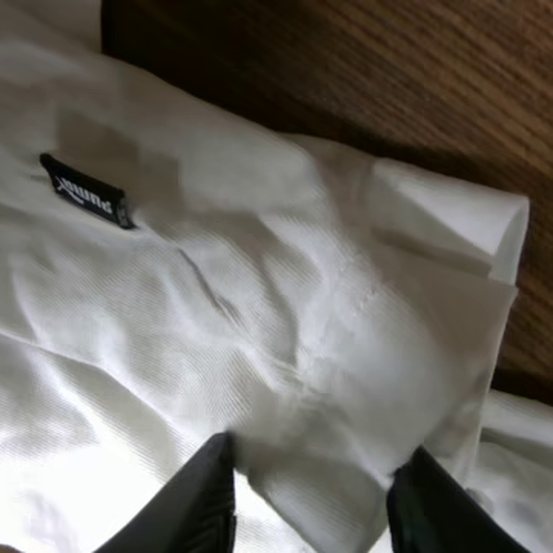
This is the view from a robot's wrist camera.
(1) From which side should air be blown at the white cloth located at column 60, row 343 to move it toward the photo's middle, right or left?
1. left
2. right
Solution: 1
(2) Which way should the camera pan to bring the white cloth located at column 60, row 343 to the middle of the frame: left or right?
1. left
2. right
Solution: 1
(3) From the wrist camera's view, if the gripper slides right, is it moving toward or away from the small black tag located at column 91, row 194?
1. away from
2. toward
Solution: 1
